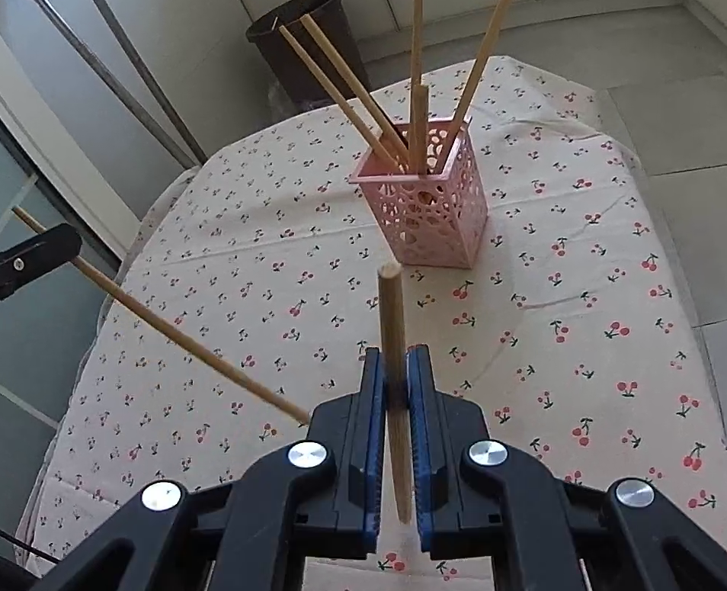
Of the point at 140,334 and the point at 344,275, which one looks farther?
the point at 140,334

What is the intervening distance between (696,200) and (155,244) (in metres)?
0.827

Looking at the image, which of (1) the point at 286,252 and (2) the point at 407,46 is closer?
(1) the point at 286,252

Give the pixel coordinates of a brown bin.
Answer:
(307, 39)

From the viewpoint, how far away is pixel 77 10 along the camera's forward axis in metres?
0.624

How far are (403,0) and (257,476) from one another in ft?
4.323

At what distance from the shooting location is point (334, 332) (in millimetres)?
397

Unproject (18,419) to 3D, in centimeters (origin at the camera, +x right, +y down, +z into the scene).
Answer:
(-40.5, 15.5, 42.8)

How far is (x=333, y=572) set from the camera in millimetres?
275

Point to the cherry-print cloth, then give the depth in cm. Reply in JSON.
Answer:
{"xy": [597, 355], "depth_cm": 29.1}

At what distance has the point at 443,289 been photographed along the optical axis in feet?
1.244

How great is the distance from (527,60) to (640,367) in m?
0.992

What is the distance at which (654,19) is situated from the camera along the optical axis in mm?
930

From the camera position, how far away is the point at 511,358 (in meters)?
0.319

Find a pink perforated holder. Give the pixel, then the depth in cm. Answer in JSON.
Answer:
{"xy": [433, 214], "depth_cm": 34.1}

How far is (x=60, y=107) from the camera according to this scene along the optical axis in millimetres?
615

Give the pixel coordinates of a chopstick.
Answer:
[177,336]

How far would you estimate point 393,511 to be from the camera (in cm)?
28.6

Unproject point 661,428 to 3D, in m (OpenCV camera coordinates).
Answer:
(0.183, 0.088, 0.243)

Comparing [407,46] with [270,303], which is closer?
[270,303]
